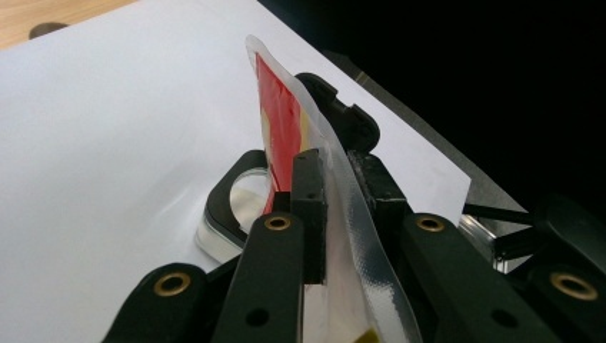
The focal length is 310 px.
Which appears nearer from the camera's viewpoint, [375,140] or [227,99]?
[375,140]

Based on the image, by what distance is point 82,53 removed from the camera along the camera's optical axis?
1.039 feet

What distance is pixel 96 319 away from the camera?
0.743ft

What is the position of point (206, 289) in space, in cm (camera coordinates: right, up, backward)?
(-1.9, -2.4, -6.2)

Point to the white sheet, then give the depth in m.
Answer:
[107, 143], 0.287 m

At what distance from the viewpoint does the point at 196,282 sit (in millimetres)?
61

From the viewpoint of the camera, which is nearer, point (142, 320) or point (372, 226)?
point (142, 320)

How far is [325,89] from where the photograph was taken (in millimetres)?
200

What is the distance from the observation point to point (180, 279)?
62 mm

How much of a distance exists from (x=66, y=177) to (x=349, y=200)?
27.4cm

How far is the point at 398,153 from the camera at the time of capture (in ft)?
1.43

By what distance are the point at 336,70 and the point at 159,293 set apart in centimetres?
45.2

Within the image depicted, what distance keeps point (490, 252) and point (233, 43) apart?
144.3 cm

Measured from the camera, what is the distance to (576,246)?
0.36 m

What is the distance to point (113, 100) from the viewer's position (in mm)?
308

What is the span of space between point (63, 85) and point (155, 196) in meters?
0.14

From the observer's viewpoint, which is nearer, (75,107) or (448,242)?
(448,242)

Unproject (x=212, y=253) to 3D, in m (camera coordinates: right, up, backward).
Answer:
(-0.078, -0.071, -0.267)
